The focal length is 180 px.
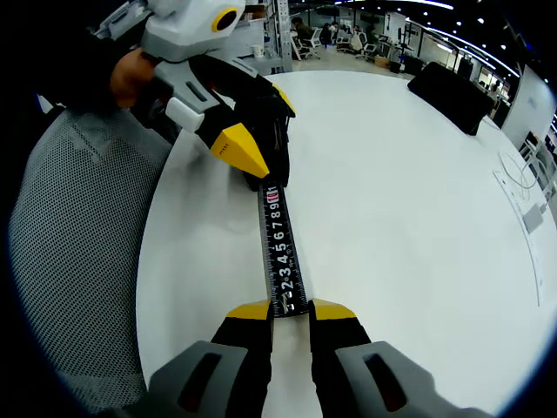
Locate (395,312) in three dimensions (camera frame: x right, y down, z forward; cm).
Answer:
(8.5, 7.6, 11.0)

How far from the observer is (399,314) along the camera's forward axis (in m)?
0.108

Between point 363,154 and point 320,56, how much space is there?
4696 millimetres

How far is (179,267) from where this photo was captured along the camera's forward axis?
0.145 m

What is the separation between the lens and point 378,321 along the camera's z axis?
0.355 ft

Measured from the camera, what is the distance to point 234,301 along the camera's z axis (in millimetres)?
128

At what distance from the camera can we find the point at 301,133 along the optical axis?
0.229m

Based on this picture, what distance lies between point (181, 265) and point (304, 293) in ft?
0.370

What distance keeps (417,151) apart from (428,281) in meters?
0.178

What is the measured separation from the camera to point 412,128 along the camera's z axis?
23.2cm

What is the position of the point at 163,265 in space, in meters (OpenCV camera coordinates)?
(-0.120, 0.050, 0.147)

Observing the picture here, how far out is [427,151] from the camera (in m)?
0.200

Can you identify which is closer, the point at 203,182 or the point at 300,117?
the point at 203,182

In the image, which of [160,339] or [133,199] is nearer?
[160,339]

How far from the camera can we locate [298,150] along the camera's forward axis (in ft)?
0.691

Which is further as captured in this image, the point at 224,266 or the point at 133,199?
the point at 133,199

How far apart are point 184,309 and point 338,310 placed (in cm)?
12.4
